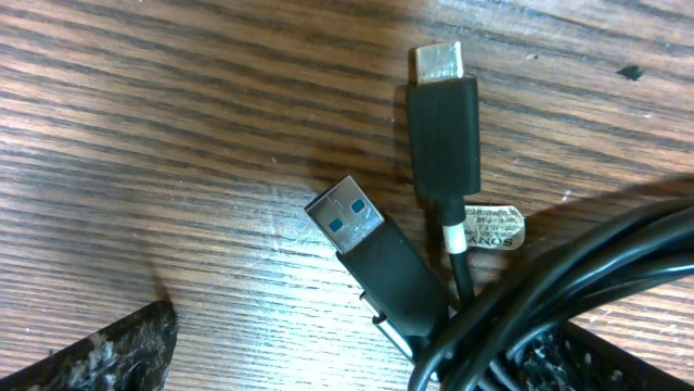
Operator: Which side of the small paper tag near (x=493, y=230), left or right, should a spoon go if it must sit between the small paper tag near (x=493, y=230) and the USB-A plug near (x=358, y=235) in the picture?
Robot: left
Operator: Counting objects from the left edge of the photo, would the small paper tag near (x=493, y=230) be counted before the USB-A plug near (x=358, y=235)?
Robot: no
